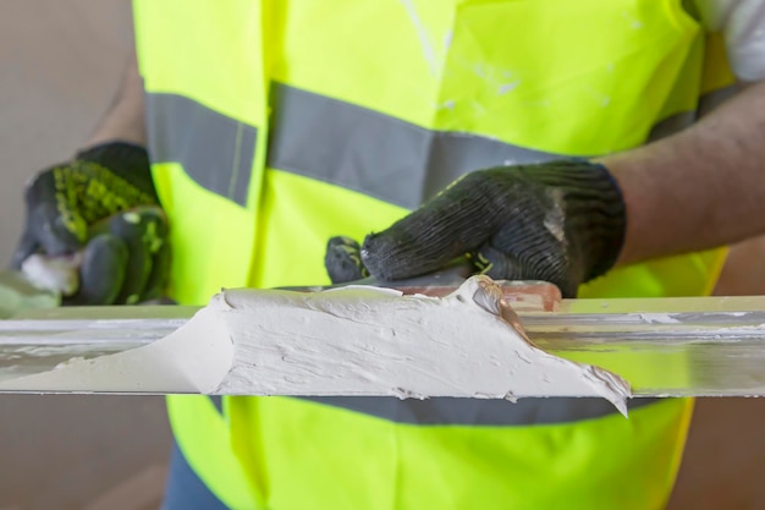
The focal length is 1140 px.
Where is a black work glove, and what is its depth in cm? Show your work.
Position in the image: (501, 229)
Endpoints: (328, 256), (623, 209)
Apparent size = sqrt((623 - 328)^2 + (256 - 209)^2) = 299 px
True size: about 17.0 cm
Depth = focal length * true size / apparent size = 1140 * 17.0 / 299 = 64.8 cm
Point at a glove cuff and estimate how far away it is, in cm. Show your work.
Position in the image: (589, 210)
Endpoints: (568, 160), (612, 266)
Apparent size = sqrt((612 - 568)^2 + (266 - 160)^2) = 115 px
True size: about 6.8 cm
Depth = focal length * true size / apparent size = 1140 * 6.8 / 115 = 67.4 cm
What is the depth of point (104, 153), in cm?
92.4
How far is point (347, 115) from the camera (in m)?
0.75
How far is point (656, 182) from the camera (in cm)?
70.4
